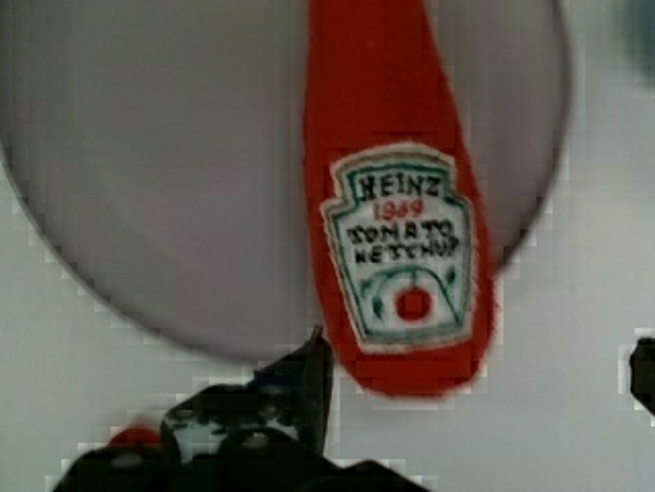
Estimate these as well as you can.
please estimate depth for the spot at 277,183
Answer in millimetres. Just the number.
277
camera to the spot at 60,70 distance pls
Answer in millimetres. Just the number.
272
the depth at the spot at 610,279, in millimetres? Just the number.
277
